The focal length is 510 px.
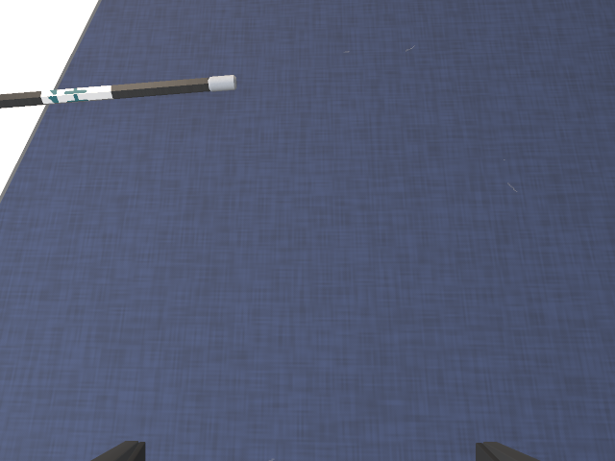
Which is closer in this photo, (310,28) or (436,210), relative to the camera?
(436,210)

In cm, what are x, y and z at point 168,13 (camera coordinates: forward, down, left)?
(26.8, -11.6, 7.5)

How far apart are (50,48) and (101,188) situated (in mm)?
89

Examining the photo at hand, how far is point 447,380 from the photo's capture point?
0.654ft

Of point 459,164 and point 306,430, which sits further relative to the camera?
point 459,164

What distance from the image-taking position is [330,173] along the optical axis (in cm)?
23.3

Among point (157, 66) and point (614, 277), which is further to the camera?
point (157, 66)

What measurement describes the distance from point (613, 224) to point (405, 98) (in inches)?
4.17

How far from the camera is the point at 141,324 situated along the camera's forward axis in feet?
0.678

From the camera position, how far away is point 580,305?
0.210m

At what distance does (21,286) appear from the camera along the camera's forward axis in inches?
8.36

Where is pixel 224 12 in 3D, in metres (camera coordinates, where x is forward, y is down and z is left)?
(0.268, -0.117, 0.045)

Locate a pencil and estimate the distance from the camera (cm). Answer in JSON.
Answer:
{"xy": [108, 92], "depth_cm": 23.9}

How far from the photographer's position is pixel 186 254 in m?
0.218

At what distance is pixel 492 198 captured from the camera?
228mm

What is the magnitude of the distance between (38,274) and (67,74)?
107 millimetres

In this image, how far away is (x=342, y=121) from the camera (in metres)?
0.243

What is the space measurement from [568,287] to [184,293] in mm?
159
